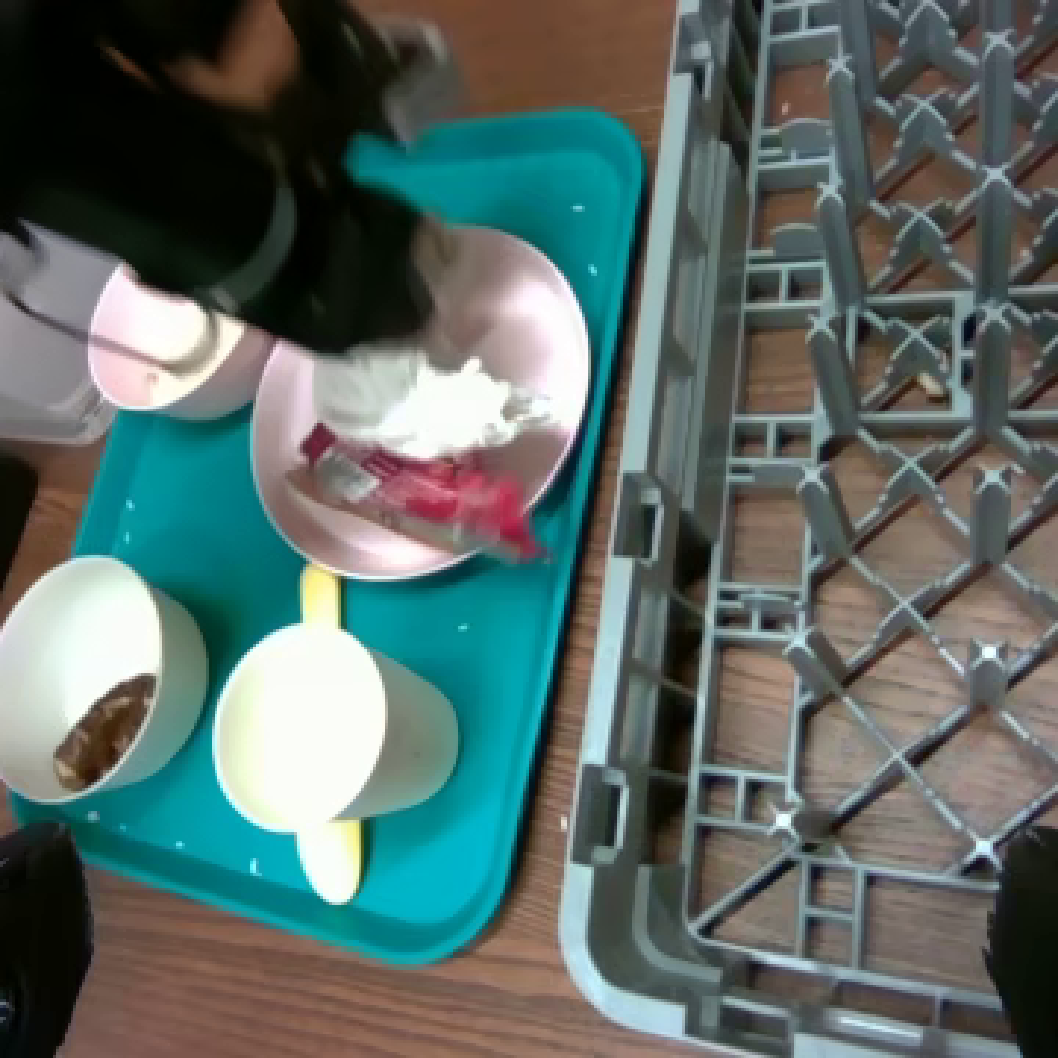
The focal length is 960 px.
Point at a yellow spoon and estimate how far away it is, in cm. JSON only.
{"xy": [342, 847], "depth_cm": 41.9}
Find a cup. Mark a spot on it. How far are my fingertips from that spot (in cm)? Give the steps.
Where the fingertips would meet: at (535, 874), depth: about 9.5 cm
Cup: at (333, 724), depth: about 36.1 cm
Forward = object depth - fingertip depth = 36.1 - 9.5 = 26.6 cm
Right of the fingertips: about -7.7 cm
Down from the fingertips: about 4.1 cm
Total distance = sqrt(forward^2 + right^2 + down^2) = sqrt(26.6^2 + (-7.7)^2 + 4.1^2) = 28.0 cm
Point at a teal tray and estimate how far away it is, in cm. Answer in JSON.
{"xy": [536, 174], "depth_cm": 49.9}
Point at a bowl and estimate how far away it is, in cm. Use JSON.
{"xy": [98, 630], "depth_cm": 50.2}
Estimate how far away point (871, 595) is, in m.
0.366
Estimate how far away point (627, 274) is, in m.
0.447
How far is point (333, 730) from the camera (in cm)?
36.1
